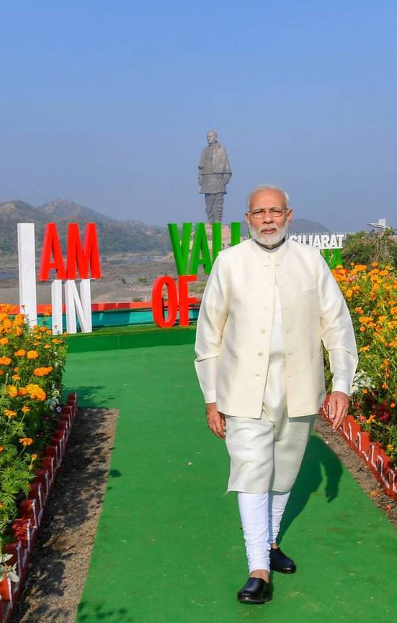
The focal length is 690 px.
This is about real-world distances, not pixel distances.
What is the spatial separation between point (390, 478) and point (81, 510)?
1.91 meters

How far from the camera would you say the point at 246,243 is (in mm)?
3302

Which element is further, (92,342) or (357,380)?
(92,342)

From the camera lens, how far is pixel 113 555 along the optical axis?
3635mm

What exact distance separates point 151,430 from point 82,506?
1.79m

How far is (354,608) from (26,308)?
9256mm

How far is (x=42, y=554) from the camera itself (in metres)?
3.69

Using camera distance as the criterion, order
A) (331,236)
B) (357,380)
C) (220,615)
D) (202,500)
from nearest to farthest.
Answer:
(220,615) → (202,500) → (357,380) → (331,236)

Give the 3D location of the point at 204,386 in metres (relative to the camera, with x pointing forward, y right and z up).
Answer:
(3.33, 0.03, -0.36)

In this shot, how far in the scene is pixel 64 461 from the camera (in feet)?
17.2

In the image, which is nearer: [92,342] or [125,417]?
[125,417]

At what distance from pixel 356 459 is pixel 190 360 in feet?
16.2

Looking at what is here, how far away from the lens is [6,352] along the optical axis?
180 inches

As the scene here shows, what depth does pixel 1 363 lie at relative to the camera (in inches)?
154

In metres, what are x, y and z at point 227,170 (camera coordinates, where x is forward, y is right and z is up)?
(55.58, 2.33, 11.38)

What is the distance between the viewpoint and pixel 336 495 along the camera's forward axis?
14.4 feet

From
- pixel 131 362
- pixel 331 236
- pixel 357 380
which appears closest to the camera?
pixel 357 380

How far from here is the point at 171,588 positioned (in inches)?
128

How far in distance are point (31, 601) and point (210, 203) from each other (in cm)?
5515

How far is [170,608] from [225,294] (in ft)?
4.71

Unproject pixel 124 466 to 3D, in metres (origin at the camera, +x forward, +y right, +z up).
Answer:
(5.08, -0.55, -1.14)

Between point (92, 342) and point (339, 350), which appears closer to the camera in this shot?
point (339, 350)

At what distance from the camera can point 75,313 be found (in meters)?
12.6
